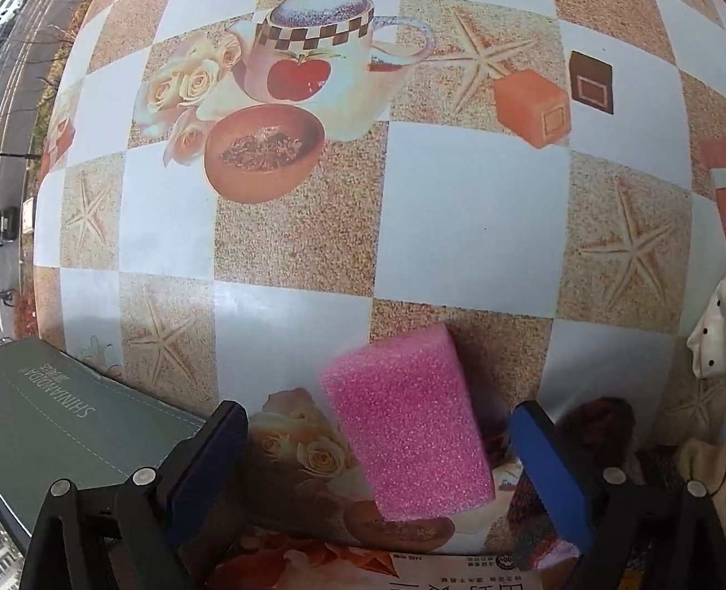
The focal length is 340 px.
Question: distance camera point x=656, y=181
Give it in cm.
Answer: 9.8 cm

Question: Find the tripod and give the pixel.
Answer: tripod not visible

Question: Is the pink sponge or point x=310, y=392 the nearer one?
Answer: the pink sponge

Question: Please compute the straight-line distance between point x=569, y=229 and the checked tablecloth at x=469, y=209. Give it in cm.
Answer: 4.0 cm

